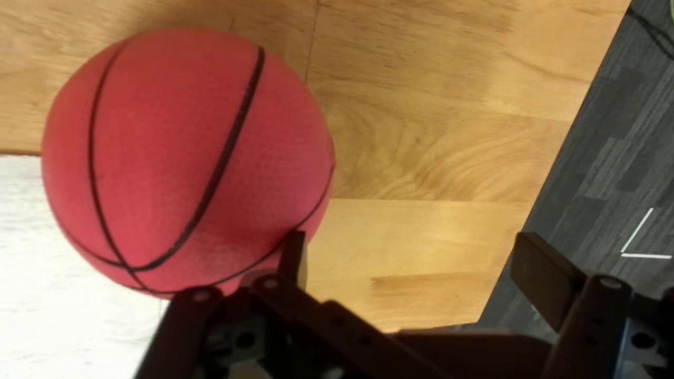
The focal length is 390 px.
### Which is nearer to the camera, would you say: the ball @ x=184, y=158 or the floor @ x=627, y=173?
Looks like the ball.

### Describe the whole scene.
A reddish ball with black lines sits on a light wooden surface, next to a whitish area at the lower left. Black gripper fingers reach in from the bottom edge. A dark grey floor with a white corner mark is visible on the right.

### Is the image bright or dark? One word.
Bright

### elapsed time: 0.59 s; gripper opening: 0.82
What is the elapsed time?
The elapsed time is 0.59 s.

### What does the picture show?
A black gripper is close to a red ball with black lines on a wooden surface.

